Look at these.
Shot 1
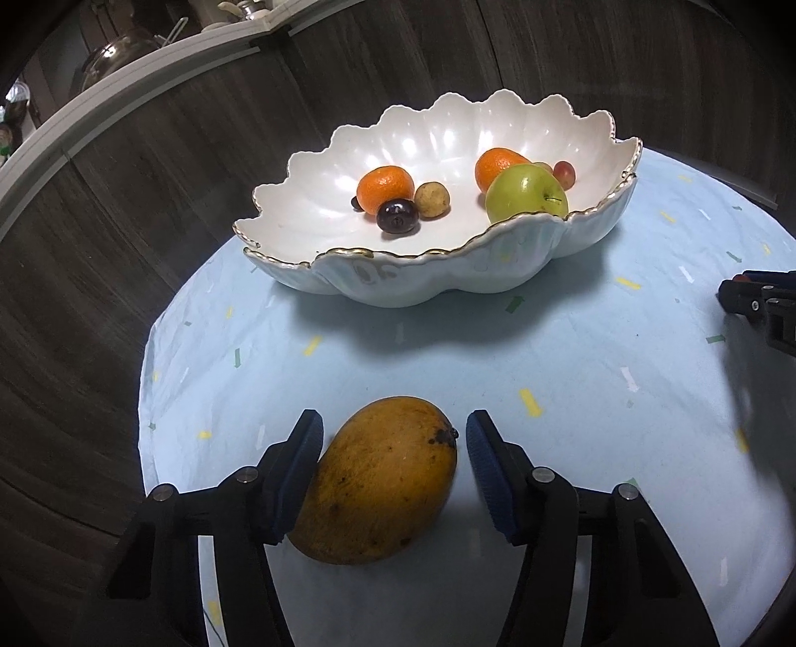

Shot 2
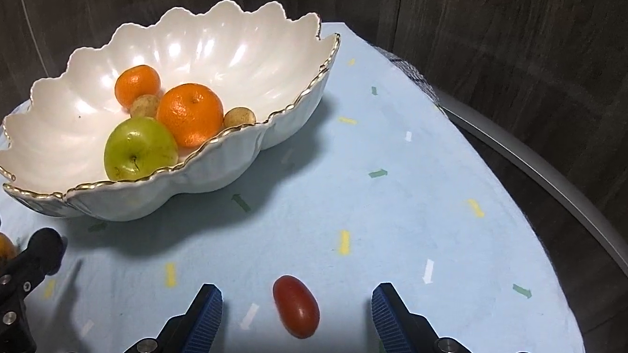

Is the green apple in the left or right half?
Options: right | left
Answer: left
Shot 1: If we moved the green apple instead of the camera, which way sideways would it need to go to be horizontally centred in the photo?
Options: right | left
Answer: left
